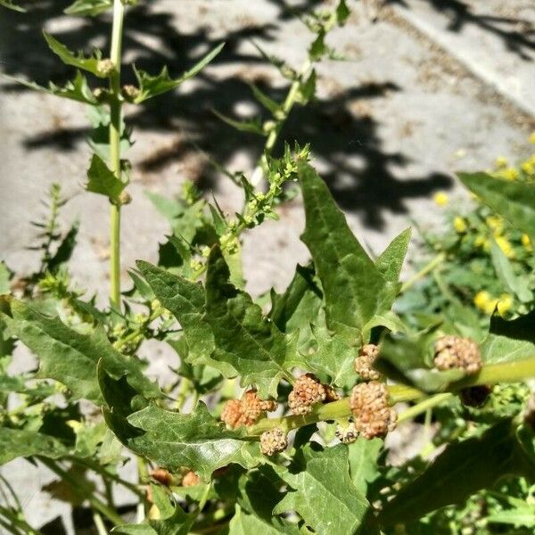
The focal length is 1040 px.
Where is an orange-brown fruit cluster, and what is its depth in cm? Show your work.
Pixel: (372, 409)
Edge pixels: (364, 382), (380, 436)
Apparent span = √((380 - 364)² + (436 - 382)²) = 56 px
True span ≈ 1.2 cm
Depth = focal length · true span / apparent span = 1040 · 1.2 / 56 = 22.3 cm
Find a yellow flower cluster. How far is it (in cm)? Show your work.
Pixel: (493, 302)
Edge pixels: (473, 300), (512, 306)
Apparent span = √((512 - 473)² + (306 - 300)²) = 39 px
True span ≈ 1.9 cm
Depth = focal length · true span / apparent span = 1040 · 1.9 / 39 = 50.7 cm
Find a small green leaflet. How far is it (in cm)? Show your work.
Pixel: (349, 262)
Edge pixels: (301, 162), (371, 317)
Apparent span = √((371 - 301)² + (317 - 162)²) = 170 px
True span ≈ 3.7 cm
Depth = focal length · true span / apparent span = 1040 · 3.7 / 170 = 22.6 cm
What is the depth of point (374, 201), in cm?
67.2
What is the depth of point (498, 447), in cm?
22.3
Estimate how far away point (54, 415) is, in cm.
32.0
